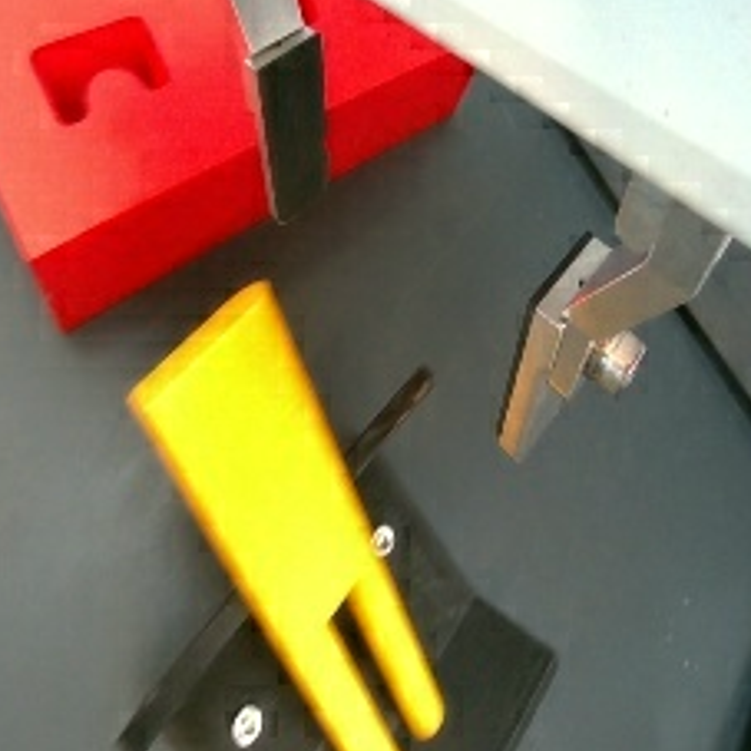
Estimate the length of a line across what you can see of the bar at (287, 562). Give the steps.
Physical size ≈ 4.4 cm
Edges: (235, 585), (369, 528)
Size in pixels = √((369 − 235)² + (585 − 528)²) = 146 px
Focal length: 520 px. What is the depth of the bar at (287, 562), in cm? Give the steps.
Depth = focal length × physical size / size in pixels = 520 × 4.4 / 146 = 15.7 cm
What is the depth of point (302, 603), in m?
0.151
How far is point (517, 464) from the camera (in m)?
0.266
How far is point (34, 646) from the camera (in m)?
0.185
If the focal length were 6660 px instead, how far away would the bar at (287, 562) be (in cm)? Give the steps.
Depth = focal length × physical size / size in pixels = 6660 × 4.4 / 146 = 200.7 cm
